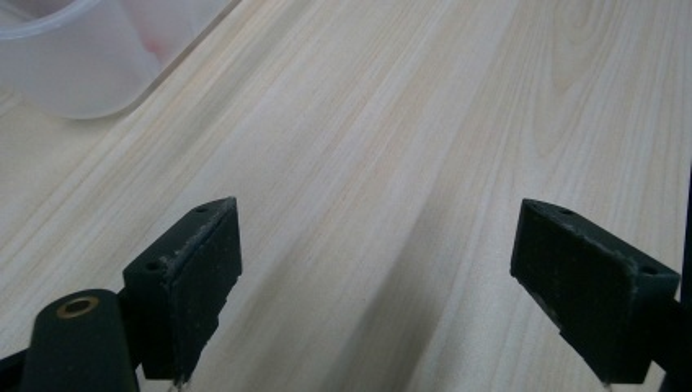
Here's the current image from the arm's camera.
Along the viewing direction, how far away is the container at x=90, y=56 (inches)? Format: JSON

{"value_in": 4.4}

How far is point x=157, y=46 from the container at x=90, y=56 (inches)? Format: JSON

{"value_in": 1.2}

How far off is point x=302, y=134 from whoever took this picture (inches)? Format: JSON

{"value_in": 5.8}

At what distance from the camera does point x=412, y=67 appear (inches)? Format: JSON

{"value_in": 6.7}

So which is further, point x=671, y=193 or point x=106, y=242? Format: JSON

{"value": "point x=671, y=193"}

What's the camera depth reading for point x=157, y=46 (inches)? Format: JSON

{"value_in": 5.4}

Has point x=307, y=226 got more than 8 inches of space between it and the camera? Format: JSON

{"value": false}

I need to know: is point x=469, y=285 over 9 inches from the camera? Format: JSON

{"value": false}

